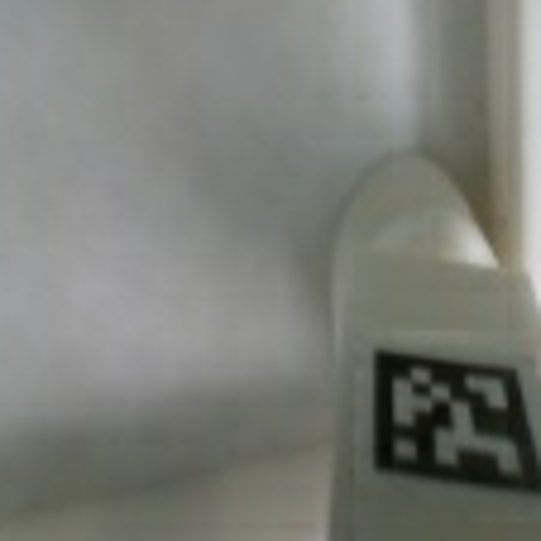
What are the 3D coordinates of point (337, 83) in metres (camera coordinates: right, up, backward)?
(0.014, 0.022, -0.161)

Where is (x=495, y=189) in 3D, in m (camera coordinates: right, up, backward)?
(0.047, 0.010, -0.156)

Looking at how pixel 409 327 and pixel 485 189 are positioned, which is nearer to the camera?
pixel 409 327

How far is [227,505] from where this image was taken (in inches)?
6.59

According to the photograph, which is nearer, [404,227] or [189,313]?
[404,227]

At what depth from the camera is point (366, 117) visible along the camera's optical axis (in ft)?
0.533

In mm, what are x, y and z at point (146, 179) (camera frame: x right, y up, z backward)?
(-26, 11, -165)

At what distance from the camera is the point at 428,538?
0.264ft

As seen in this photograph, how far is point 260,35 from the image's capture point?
160 mm

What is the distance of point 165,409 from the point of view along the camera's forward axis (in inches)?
6.84

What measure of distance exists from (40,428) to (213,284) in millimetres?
42

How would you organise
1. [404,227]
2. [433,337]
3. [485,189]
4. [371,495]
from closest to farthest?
1. [371,495]
2. [433,337]
3. [404,227]
4. [485,189]

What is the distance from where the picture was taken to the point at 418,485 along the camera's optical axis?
0.284ft

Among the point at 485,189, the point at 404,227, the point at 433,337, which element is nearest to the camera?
the point at 433,337

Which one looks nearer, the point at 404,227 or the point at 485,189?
the point at 404,227

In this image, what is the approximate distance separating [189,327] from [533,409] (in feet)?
0.297

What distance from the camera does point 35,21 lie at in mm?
160

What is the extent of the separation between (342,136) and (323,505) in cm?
4.5

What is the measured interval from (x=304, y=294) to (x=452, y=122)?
3.9 cm

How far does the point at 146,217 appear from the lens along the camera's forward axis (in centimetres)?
16.7

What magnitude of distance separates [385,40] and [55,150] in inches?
2.76

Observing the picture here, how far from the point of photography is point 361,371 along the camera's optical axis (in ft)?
0.339
